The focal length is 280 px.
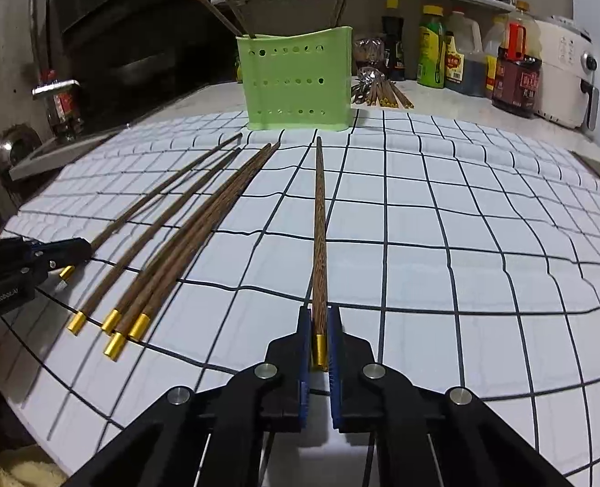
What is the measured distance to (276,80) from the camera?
1.008 feet

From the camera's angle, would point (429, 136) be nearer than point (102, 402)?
No

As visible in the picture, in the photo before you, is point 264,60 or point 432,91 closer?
point 264,60

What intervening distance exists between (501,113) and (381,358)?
610 mm

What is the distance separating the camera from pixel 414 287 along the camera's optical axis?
0.465 feet

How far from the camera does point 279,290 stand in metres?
0.15

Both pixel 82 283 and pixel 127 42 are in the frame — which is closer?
pixel 82 283

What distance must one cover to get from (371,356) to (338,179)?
0.577 ft

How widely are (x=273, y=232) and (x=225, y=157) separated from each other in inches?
5.79

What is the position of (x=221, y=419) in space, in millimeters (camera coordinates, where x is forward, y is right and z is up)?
(57, -20, -43)

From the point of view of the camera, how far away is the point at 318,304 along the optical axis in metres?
0.14

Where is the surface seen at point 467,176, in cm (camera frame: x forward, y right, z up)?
(22.9, 15.9, 6.4)

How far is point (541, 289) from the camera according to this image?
0.12m

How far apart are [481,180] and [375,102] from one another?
0.964ft

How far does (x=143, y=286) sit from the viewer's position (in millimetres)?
158

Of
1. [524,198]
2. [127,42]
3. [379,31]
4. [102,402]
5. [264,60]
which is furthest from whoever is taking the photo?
[127,42]

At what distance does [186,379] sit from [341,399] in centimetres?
8.2

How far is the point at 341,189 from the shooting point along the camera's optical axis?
8.72 inches

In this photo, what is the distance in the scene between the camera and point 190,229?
196 millimetres

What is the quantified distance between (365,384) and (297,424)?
2.2 cm

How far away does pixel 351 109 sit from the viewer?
0.40 meters

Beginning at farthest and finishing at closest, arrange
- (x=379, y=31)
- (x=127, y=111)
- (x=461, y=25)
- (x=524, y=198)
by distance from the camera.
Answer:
1. (x=127, y=111)
2. (x=379, y=31)
3. (x=461, y=25)
4. (x=524, y=198)

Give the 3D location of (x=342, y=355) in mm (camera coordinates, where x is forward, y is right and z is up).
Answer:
(85, 13, -36)
